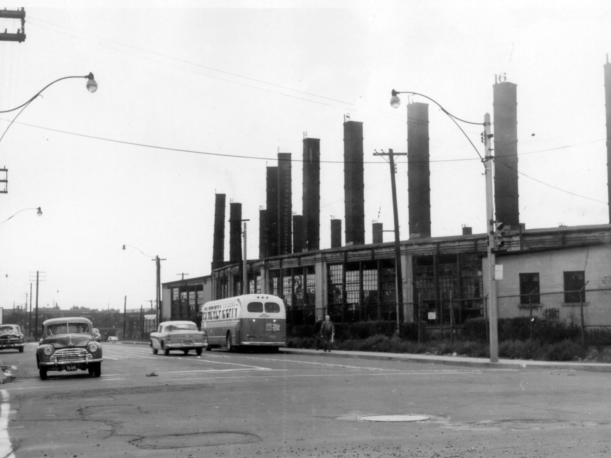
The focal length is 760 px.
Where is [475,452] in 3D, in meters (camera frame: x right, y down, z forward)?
(1.83, 2.41, 8.25)

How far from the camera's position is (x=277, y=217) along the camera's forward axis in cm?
7212

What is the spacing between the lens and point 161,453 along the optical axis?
8.62 m

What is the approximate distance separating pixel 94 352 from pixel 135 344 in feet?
158

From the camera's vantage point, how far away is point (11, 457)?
28.0 feet

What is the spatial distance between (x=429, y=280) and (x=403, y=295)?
1955 millimetres

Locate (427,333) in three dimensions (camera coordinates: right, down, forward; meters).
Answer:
(6.22, 5.31, 38.96)

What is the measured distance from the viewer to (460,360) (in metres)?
28.0

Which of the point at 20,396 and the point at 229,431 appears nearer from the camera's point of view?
the point at 229,431

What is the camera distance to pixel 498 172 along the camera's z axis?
53698 mm

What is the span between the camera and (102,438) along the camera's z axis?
32.5ft

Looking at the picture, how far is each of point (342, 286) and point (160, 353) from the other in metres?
16.3

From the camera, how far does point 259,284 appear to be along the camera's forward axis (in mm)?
65113

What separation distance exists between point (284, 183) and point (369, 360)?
4145 cm

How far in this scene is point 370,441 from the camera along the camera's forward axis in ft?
29.9

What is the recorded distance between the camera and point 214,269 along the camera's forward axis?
246ft

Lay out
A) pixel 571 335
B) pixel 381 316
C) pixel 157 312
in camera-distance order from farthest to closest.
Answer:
pixel 157 312
pixel 381 316
pixel 571 335

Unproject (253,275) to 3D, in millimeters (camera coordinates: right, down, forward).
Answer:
(-4530, 4053, 65986)

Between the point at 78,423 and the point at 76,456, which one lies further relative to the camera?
the point at 78,423

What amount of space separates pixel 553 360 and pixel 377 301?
25.4m

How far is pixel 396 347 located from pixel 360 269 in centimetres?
1702

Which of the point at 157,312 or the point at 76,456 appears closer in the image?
the point at 76,456

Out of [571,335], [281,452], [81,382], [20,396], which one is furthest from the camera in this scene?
[571,335]
